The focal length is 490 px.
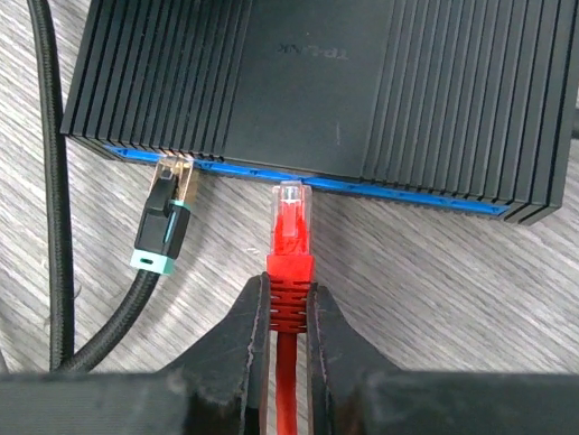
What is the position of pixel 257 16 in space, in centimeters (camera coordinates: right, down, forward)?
(-0.9, -5.8, 14.3)

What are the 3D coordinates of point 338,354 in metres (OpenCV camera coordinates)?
(0.009, 0.025, 0.088)

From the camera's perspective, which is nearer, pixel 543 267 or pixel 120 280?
pixel 543 267

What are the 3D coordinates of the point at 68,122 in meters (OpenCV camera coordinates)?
(-0.068, -0.029, 0.152)

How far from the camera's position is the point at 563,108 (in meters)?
0.123

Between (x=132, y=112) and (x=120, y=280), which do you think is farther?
(x=120, y=280)

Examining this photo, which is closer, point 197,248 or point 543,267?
point 543,267

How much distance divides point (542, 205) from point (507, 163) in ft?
0.047

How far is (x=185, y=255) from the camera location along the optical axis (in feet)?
0.545

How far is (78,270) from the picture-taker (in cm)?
17.2

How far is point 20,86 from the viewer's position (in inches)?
7.23

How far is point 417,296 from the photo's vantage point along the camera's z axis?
5.95 inches

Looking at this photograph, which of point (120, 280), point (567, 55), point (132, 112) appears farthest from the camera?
point (120, 280)

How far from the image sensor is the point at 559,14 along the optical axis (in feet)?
0.417

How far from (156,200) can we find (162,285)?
0.035 metres

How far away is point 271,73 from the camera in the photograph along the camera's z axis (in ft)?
0.463

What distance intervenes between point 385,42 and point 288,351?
3.53 inches

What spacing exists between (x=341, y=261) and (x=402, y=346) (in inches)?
1.31

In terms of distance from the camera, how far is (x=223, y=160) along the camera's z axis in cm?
14.5

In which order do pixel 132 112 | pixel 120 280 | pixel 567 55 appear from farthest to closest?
pixel 120 280 → pixel 132 112 → pixel 567 55

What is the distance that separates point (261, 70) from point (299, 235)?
4.9cm

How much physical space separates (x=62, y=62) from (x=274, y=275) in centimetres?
11.7

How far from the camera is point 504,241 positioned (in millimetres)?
148
